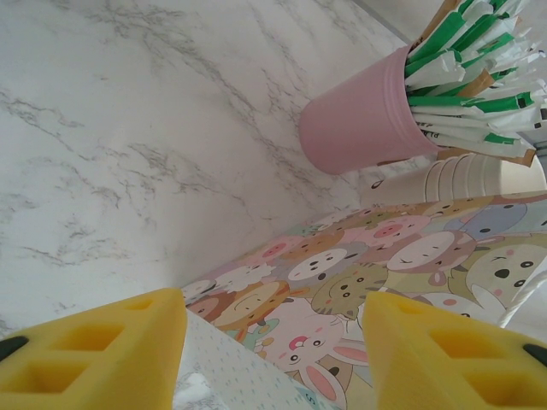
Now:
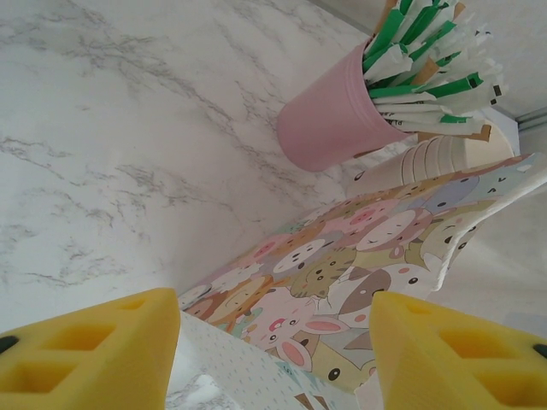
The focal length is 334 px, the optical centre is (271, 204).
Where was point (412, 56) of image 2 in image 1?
[464, 66]
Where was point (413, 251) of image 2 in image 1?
[457, 280]
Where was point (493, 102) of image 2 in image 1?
[537, 125]
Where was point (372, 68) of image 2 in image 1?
[416, 74]
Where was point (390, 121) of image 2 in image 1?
[425, 132]
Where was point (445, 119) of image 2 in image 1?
[490, 137]
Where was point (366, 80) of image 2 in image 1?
[407, 86]
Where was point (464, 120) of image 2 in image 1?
[511, 141]
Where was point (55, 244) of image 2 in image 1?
[56, 220]
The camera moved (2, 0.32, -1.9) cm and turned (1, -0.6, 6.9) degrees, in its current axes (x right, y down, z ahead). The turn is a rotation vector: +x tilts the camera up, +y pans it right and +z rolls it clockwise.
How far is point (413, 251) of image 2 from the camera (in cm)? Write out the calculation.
Match in image 1: (457, 280)
Lens distortion: small
Corrected for the turn = (457, 280) rotated by (-1, 0.6, -6.9) degrees = (471, 263)
Parallax in x = 471 - 413 = 58 px
Pixels from centre = 471 - 271 = 200 px
Depth = (focal length * move right - pixels from centre * move ahead) / parallax = (334 * 2 - 200 * (-1.9)) / 58 = (668 - (-380)) / 58 = 1048 / 58 = 18.1 cm
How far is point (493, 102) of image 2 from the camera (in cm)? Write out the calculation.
Match in image 1: (537, 125)
Lens distortion: small
Corrected for the turn = (537, 125) rotated by (-1, 0.6, -6.9) degrees = (530, 99)
Parallax in x = 530 - 493 = 37 px
Pixels from centre = 530 - 271 = 259 px
Depth = (focal length * move right - pixels from centre * move ahead) / parallax = (334 * 2 - 259 * (-1.9)) / 37 = (668 - (-492.1)) / 37 = 1160.1 / 37 = 31.4 cm
